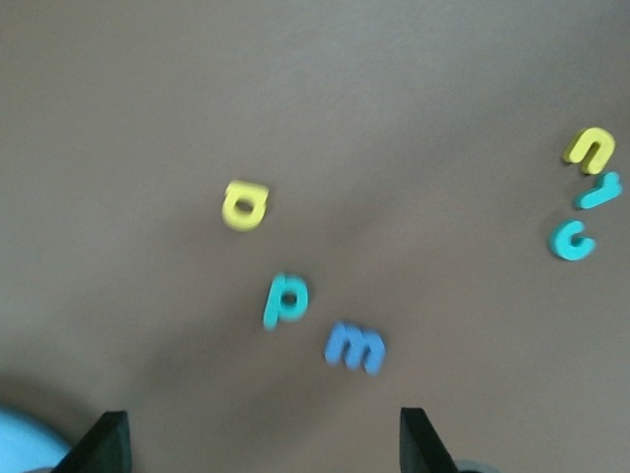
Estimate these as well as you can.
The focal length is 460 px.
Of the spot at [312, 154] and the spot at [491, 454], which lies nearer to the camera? The spot at [312, 154]
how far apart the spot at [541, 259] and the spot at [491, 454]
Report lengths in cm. 14 centimeters
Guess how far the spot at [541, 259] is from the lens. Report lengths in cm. 30 centimeters
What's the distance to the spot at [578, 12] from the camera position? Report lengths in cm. 27 centimeters
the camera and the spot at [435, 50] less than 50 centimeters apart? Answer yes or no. Yes
